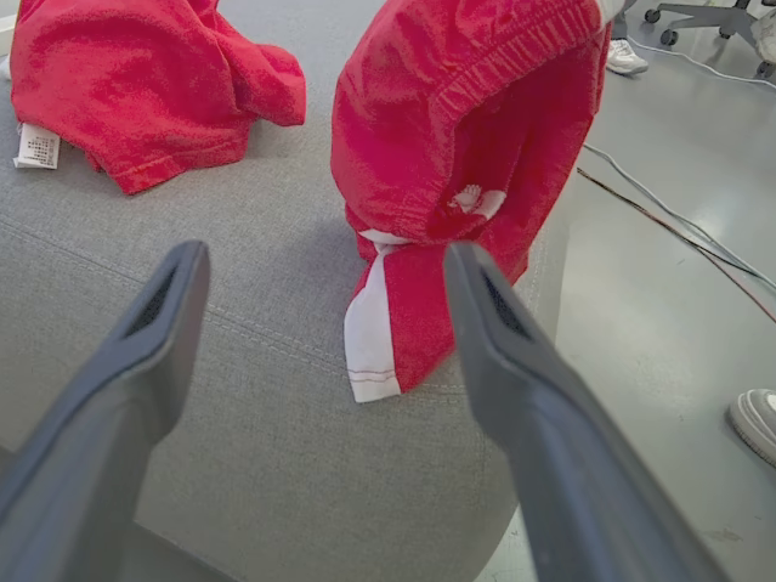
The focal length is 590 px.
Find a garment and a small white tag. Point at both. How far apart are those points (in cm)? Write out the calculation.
Garment: pixel (146, 82), depth ≈ 40.1 cm
Small white tag: pixel (39, 140), depth ≈ 40.5 cm
Difference across the image ≈ 8.5 cm
Depth difference = 40.5 - 40.1 = 0.4 cm
Straight-line distance = √(difference across the image² + depth difference²) = √(8.5² + 0.4²) = 8.5 cm
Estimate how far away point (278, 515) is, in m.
0.365
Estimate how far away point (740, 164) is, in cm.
154.6
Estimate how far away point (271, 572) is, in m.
0.403
